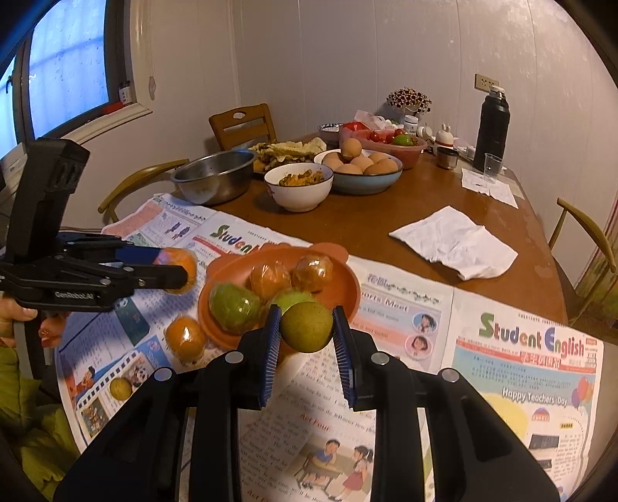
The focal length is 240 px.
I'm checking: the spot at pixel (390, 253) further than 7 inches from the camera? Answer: yes
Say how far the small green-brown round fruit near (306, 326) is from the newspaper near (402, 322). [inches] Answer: ~5.9 inches
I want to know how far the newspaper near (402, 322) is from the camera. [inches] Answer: ~8.5 inches
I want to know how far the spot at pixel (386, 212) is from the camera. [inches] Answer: ~14.9 inches
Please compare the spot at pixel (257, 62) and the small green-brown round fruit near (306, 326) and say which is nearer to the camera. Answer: the small green-brown round fruit near (306, 326)
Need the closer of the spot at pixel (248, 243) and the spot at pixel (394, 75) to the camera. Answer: the spot at pixel (248, 243)
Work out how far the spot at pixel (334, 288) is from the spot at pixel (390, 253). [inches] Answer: ~4.2 inches
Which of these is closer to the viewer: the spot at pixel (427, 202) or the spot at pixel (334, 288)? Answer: the spot at pixel (334, 288)
